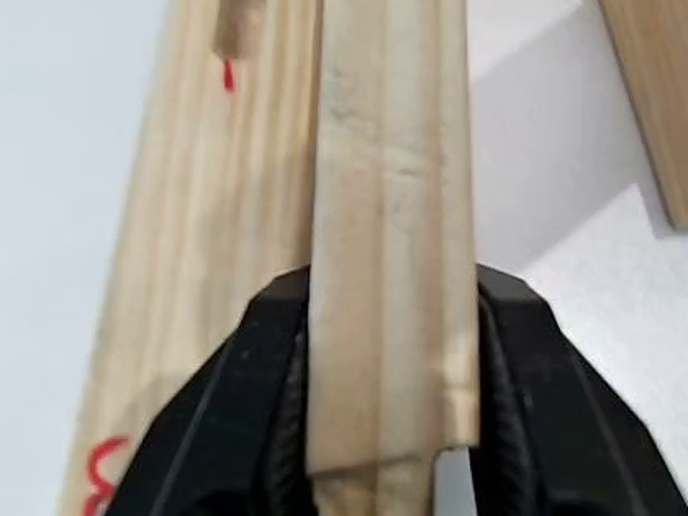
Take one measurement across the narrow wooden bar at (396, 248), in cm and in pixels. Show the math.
True span ≈ 2.4 cm
Opposite edges: (312, 248), (474, 248)
Span in the image = 474 - 312 = 162 px
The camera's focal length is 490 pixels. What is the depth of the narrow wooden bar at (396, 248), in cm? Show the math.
Depth = focal length * true span / span in the image = 490 * 2.4 / 162 = 7.3 cm
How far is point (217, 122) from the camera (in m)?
0.11
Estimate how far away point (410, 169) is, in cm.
7.6
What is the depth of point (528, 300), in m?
0.08
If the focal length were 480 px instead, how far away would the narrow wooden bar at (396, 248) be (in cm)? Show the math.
Depth = focal length * true span / span in the image = 480 * 2.4 / 162 = 7.1 cm
